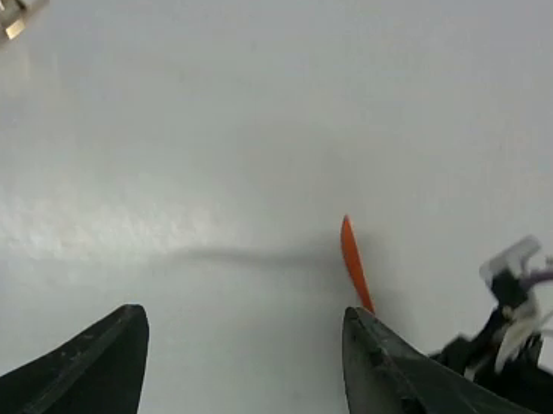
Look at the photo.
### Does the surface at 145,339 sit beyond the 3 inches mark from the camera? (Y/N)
Y.

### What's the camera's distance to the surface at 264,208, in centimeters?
Roughly 41.5 centimeters.

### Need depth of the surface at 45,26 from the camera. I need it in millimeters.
About 334 millimeters.

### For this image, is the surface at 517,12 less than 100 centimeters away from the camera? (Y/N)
Y.

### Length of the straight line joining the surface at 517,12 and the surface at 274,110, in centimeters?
Somewhere around 33.8 centimeters.

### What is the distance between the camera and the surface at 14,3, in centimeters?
That's 28.6 centimeters.

